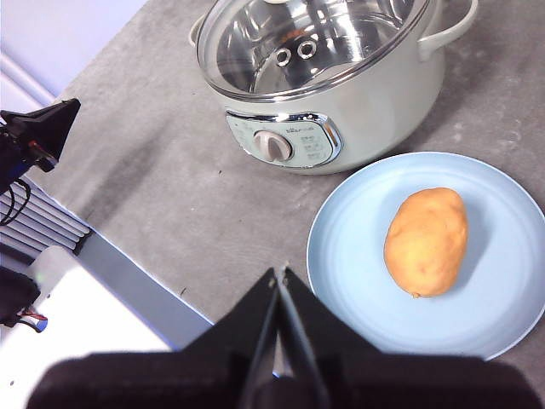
- the orange-brown oval potato @ (427, 239) longest dimension: 9 cm
- depth to the plate @ (495, 302): 31 cm
